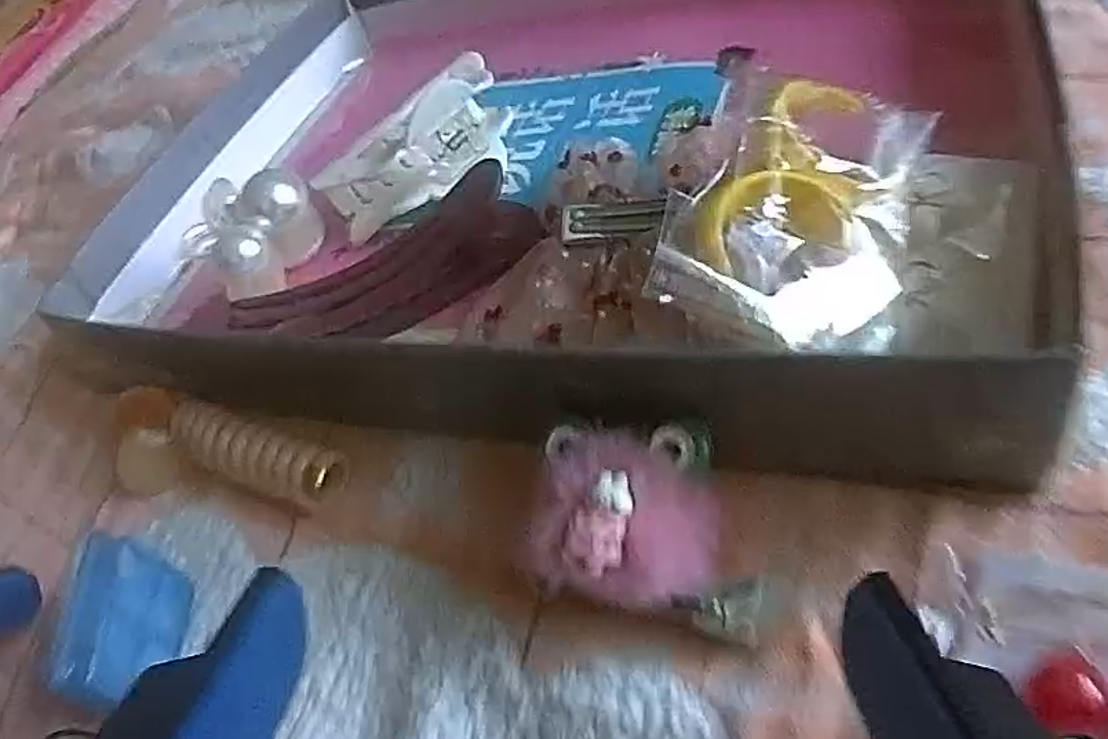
> need width of the fuzzy pink hair clip @ (622, 530)
Use cm. Answer in JSON.
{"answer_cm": 3.5}
